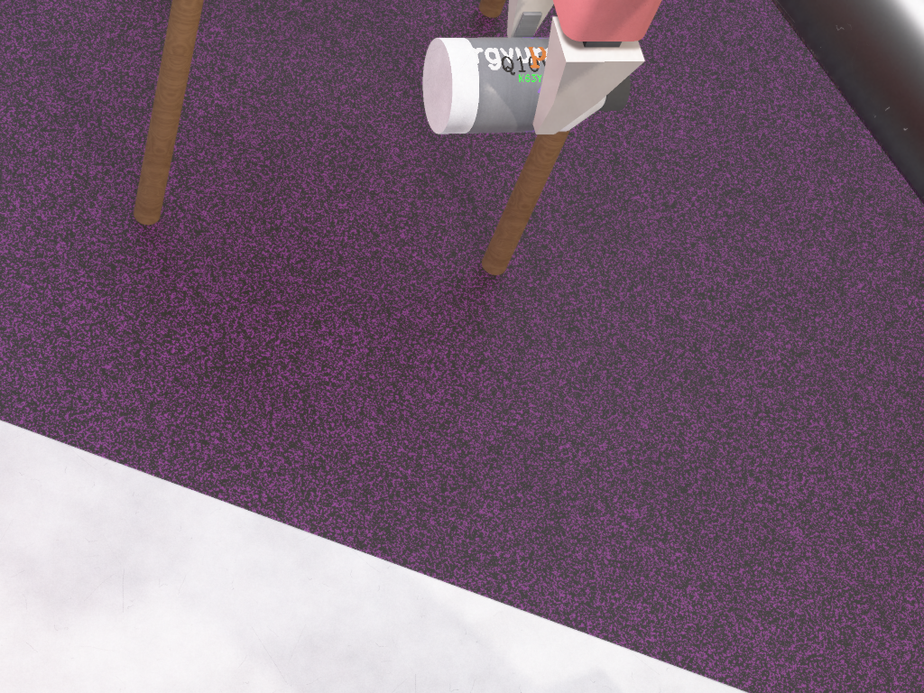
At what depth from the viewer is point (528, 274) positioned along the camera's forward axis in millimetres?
2148

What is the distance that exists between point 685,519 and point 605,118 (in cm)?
53.1

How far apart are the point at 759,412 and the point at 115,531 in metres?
1.089

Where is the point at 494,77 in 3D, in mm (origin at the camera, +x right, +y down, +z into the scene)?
(17, -143, 1040)

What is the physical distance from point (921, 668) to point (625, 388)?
0.421 m

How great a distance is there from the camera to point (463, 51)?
40.96 inches

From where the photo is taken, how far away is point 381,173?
2174mm

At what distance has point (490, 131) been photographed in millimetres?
1062

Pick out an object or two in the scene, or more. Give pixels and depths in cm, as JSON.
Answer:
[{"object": "bottle", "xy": [493, 85], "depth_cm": 104.0}]

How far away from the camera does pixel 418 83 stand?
7.415 ft

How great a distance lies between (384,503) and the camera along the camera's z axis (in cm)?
194.7

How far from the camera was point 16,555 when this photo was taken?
3.771ft

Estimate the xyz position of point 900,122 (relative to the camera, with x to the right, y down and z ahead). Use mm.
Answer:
(165, -84, 735)

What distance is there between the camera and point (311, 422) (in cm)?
197.7

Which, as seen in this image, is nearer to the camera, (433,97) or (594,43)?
(594,43)

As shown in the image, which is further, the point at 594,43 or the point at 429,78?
the point at 429,78

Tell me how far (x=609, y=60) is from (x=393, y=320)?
43.75 inches

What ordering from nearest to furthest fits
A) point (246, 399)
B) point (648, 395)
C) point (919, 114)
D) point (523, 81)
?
point (919, 114)
point (523, 81)
point (246, 399)
point (648, 395)
